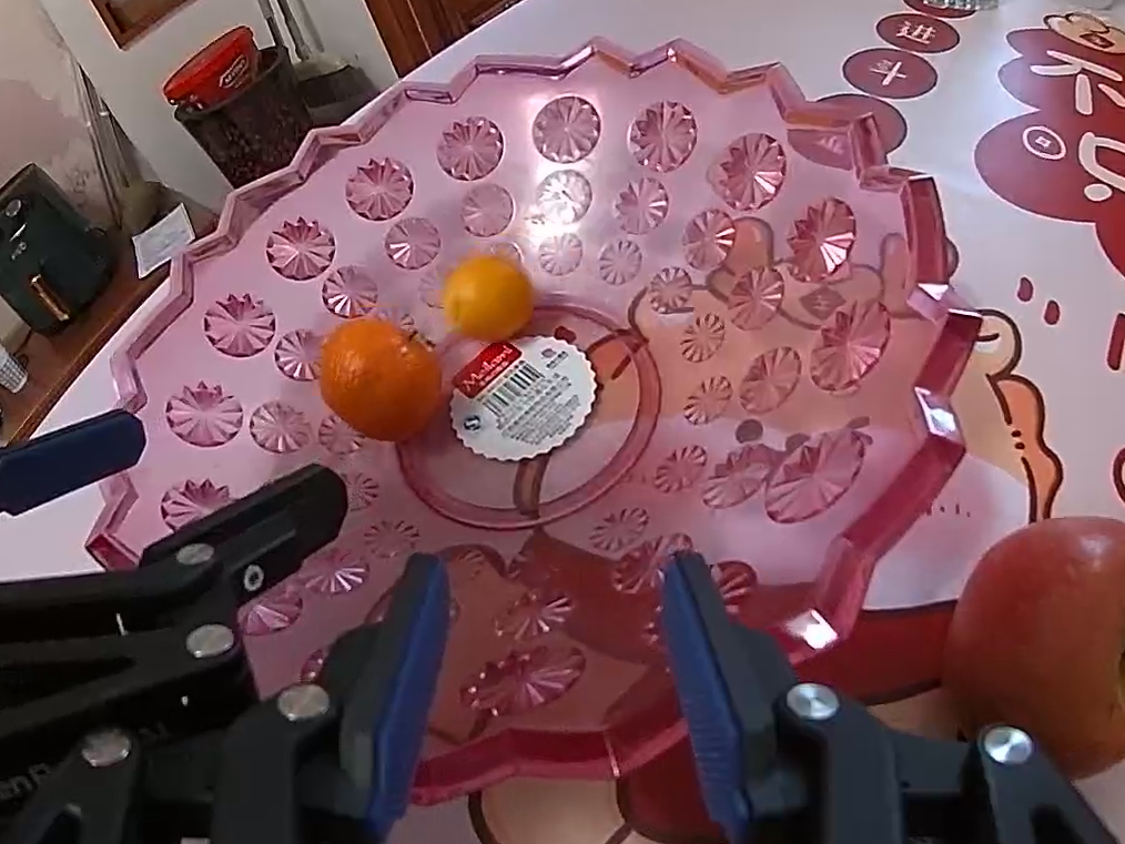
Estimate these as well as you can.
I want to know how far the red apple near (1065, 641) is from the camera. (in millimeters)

107

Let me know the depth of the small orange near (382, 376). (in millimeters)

215

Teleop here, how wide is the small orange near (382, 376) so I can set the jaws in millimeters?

43

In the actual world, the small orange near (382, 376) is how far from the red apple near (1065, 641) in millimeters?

205

